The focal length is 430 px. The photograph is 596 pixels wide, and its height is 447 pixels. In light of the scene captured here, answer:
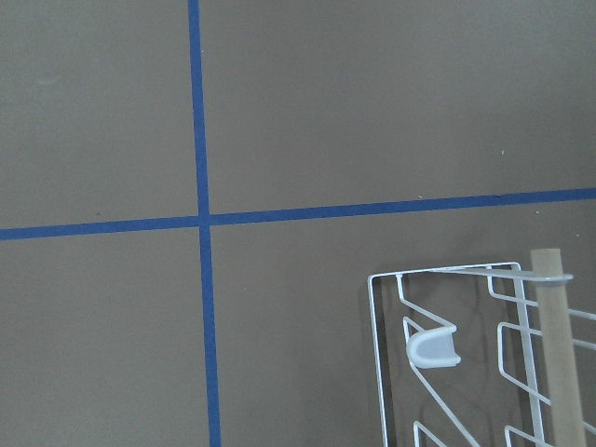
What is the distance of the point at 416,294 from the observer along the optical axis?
38.8cm

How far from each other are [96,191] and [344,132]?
23.8cm

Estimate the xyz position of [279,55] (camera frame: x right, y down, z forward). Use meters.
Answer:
(-0.017, -0.162, 0.413)

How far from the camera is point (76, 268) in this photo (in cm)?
39.9

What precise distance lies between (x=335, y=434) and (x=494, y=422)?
0.455ft

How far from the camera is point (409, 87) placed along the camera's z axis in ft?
1.336

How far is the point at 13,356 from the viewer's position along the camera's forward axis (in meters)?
0.393

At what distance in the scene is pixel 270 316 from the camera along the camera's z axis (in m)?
0.390

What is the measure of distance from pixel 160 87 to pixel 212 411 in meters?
0.304

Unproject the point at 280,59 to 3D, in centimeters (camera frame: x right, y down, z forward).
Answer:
(-1.7, -15.9, 41.3)

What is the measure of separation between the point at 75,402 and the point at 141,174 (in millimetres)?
214

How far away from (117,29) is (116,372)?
1.064ft

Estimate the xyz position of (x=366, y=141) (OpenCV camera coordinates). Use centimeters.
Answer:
(6.4, -7.9, 40.3)

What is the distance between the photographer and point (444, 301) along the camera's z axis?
386 millimetres

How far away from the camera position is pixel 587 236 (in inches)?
15.36

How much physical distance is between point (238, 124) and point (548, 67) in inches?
11.65

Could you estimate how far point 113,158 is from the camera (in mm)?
407

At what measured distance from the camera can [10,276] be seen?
1.313 ft
